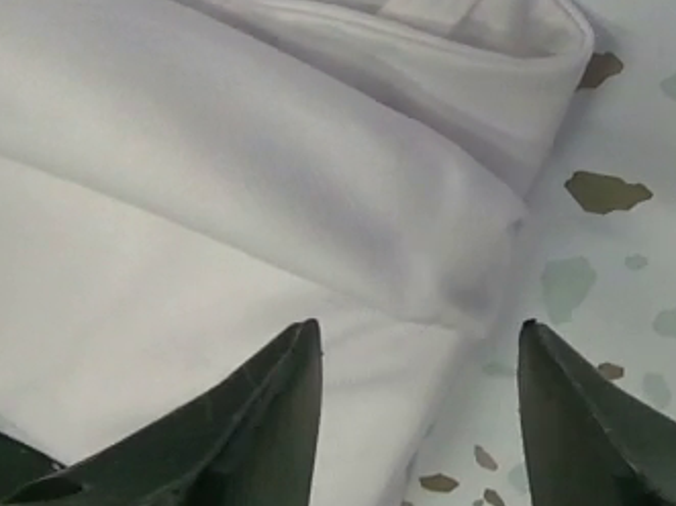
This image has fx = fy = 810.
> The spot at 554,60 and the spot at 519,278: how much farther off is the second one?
3.5 cm
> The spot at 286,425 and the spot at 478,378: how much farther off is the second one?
11.0 cm
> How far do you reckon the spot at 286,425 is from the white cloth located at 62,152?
9.5 cm
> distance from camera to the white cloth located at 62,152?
18.0 cm
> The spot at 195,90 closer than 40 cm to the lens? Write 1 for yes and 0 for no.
1
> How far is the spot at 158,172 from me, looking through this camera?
17.2 cm
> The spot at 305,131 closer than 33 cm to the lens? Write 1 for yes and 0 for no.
1
